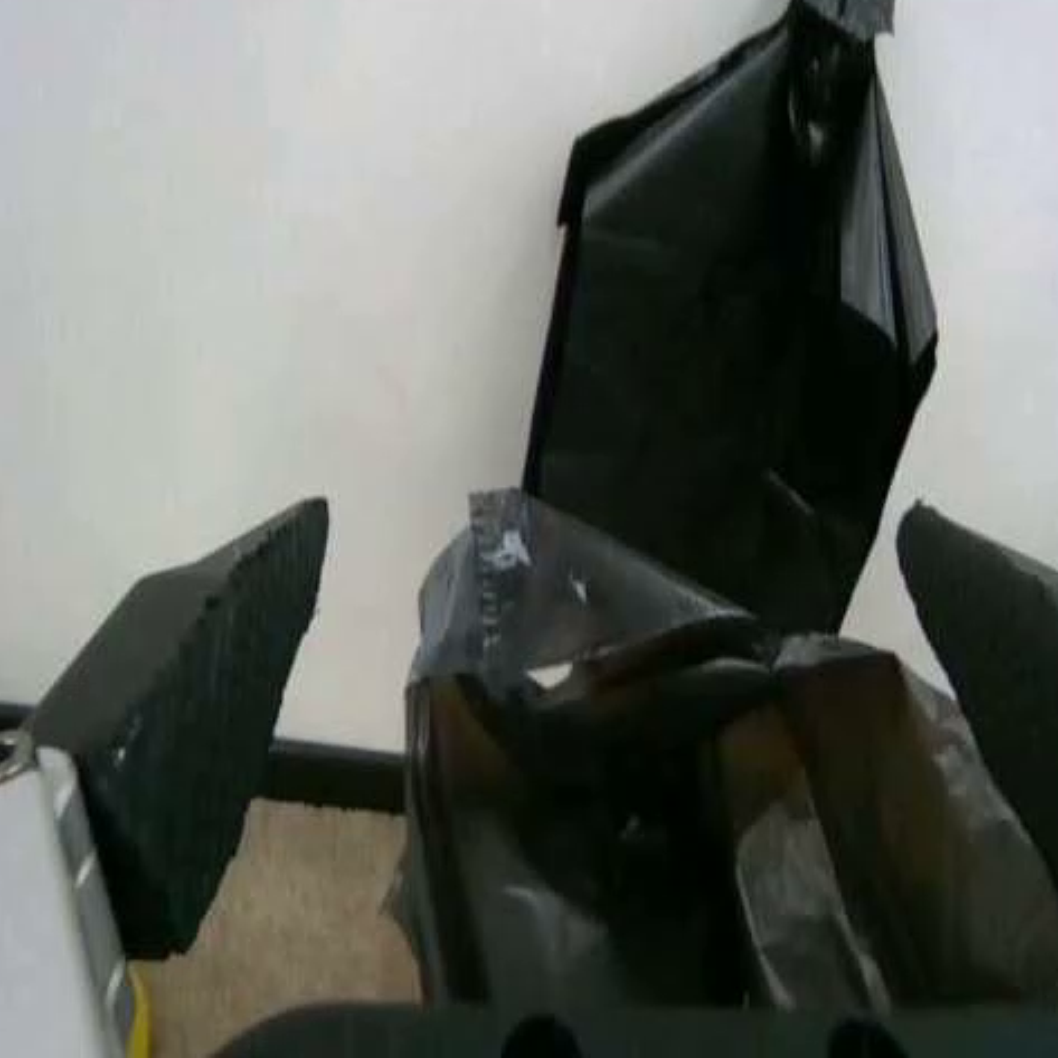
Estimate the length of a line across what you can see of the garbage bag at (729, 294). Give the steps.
Actual size ≈ 24.6 cm
Opposite edges: (560, 272), (932, 321)
Apparent size = √((932 − 560)² + (321 − 272)²) = 375 px
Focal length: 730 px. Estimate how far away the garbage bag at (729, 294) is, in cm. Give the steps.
Distance from the camera = focal length × actual size ÷ apparent size = 730 × 24.6 ÷ 375 = 47.9 cm
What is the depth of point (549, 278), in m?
0.521
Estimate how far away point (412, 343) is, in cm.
52.0
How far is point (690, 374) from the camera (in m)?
0.532
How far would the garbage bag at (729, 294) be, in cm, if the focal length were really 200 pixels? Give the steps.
Distance from the camera = focal length × actual size ÷ apparent size = 200 × 24.6 ÷ 375 = 13.1 cm
